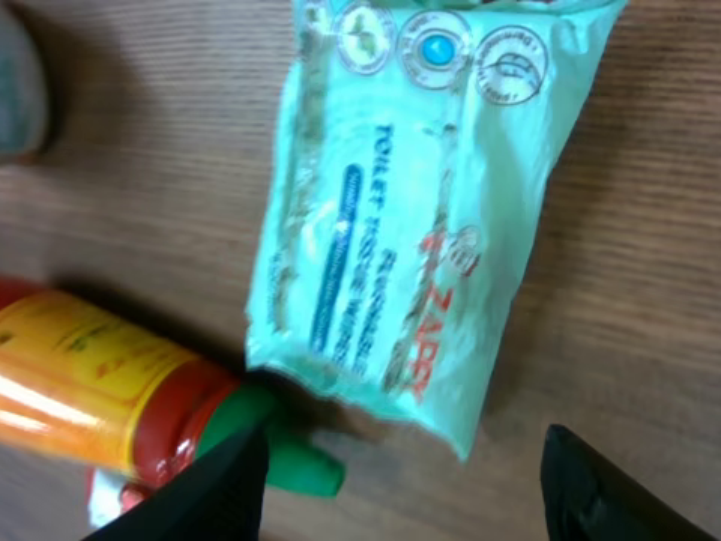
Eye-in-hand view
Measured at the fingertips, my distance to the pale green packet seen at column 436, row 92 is 7.1 cm.
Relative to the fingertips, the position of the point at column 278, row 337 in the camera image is higher.
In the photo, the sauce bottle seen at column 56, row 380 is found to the left of the gripper.
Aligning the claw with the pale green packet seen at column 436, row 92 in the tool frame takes 0.7 cm to the right and 6.3 cm up.
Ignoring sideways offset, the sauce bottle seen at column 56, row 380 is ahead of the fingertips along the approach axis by 5.7 cm.
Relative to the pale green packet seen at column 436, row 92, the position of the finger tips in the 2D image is lower.
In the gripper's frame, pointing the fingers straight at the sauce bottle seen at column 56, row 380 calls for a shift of 11.5 cm to the left and 2.8 cm down.
